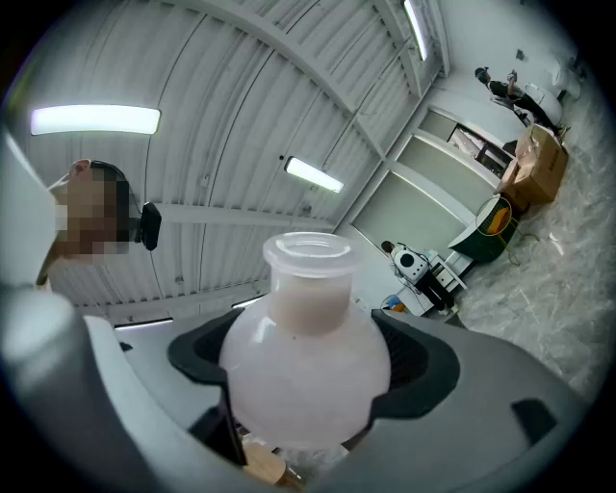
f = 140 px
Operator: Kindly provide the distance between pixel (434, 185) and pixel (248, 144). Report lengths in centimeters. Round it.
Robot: 324cm
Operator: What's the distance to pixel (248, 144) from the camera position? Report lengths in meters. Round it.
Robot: 1.35m
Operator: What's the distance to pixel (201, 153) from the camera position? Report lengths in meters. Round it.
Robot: 1.12m
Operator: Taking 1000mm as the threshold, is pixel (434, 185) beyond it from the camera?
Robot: yes
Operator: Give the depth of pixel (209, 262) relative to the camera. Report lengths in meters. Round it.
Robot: 2.12m
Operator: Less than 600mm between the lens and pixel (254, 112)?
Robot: no
